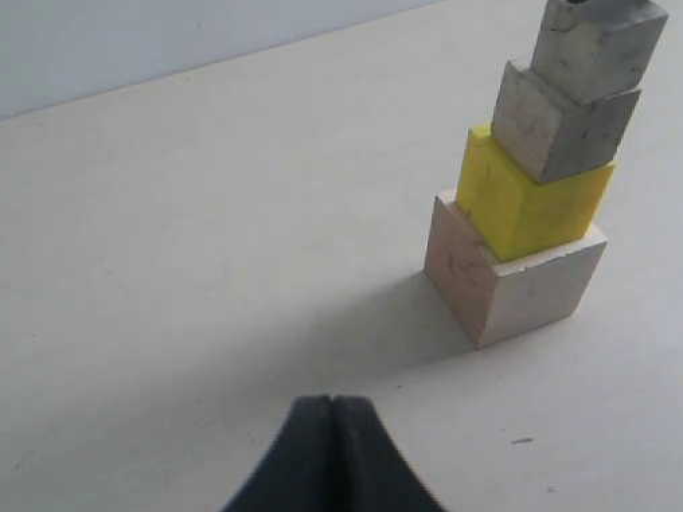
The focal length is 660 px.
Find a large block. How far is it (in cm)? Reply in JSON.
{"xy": [499, 300], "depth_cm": 41.7}
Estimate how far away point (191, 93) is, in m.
0.651
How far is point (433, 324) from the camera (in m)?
0.471
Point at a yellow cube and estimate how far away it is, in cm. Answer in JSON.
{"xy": [526, 218], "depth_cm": 37.8}
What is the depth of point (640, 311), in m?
0.478
